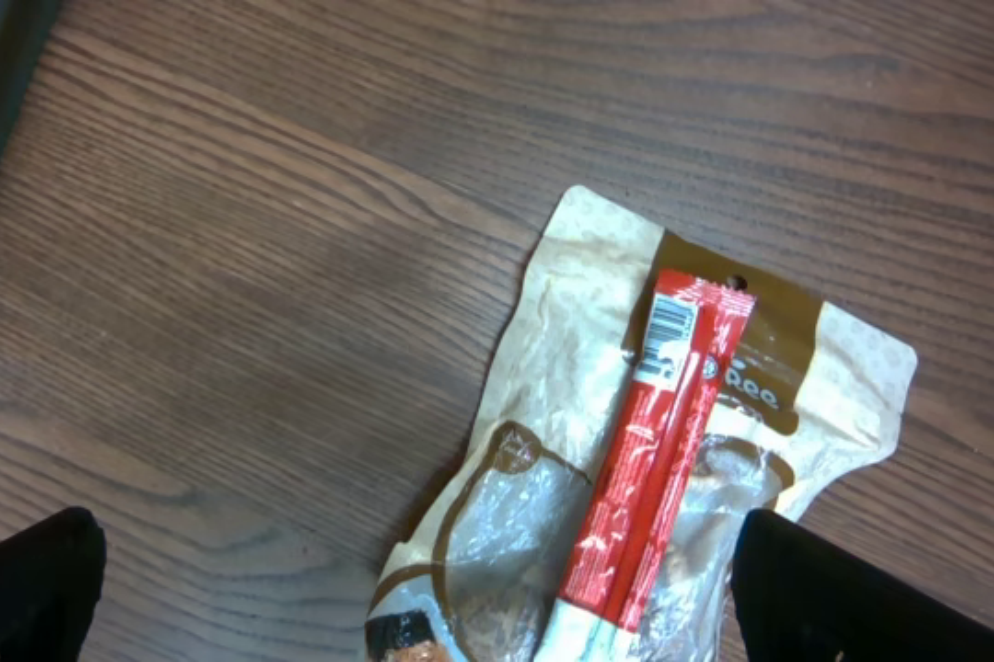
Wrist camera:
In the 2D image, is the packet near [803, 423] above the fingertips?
Yes.
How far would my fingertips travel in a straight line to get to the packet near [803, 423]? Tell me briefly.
Looks like 0.197 m.
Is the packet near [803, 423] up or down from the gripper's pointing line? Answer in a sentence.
Shift down.
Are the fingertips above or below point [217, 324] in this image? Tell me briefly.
The fingertips appear below point [217, 324] in the image.
